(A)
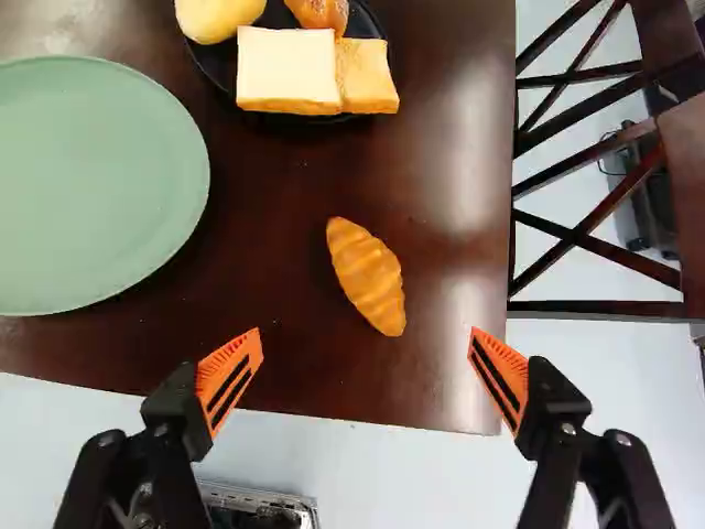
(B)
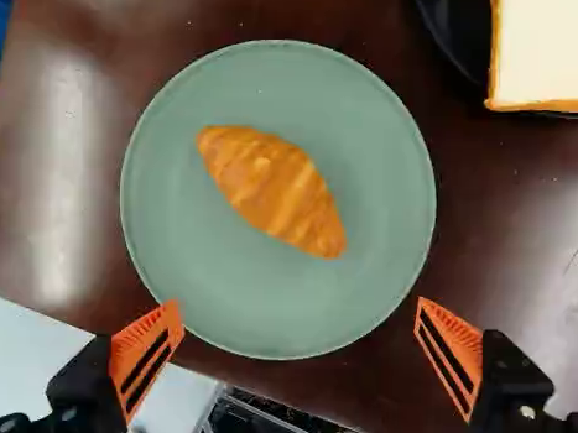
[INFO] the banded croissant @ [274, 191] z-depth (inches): 8.3
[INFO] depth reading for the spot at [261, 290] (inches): 10.2
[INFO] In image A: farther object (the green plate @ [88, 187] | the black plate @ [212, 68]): black plate
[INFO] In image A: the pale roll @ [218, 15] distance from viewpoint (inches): 10.8
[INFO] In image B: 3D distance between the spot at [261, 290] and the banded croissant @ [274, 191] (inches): 3.8
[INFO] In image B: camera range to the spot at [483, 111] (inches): 9.3
